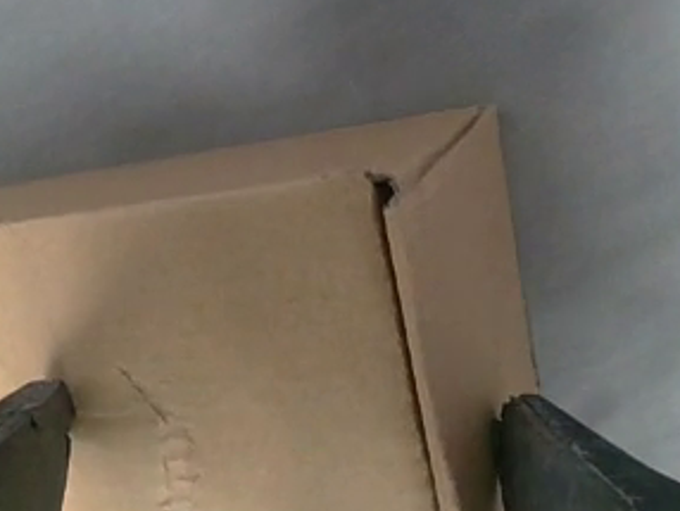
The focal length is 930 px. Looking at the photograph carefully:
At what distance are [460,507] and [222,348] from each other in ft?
0.13

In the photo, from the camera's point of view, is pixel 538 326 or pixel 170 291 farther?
pixel 538 326

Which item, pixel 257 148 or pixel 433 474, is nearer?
pixel 433 474

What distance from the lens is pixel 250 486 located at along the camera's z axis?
0.458 feet

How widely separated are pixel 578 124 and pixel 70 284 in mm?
93

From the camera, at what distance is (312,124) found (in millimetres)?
186

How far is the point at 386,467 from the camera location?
13.0 centimetres

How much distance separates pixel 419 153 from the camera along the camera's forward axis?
0.14 m

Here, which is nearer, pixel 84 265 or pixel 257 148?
pixel 84 265

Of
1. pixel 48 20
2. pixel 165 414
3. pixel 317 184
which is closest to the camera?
pixel 317 184

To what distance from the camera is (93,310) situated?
141mm

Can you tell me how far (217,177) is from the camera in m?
0.15

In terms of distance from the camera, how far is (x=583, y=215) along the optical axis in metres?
0.17

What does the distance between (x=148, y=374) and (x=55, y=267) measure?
0.02 meters

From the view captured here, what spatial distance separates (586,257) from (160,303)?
8.4 centimetres

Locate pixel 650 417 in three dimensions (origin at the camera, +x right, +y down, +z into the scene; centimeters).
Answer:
(6.1, 3.2, 18.4)

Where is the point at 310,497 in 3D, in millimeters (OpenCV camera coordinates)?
(-4, 36, 136)

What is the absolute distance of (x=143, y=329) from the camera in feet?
0.45

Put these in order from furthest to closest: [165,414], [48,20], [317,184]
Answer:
1. [48,20]
2. [165,414]
3. [317,184]

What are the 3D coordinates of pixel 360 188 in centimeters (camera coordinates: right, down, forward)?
(0.2, -0.8, 11.9)

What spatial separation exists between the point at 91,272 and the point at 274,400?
0.03m

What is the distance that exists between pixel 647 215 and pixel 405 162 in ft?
0.21

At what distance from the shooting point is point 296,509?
0.453 ft
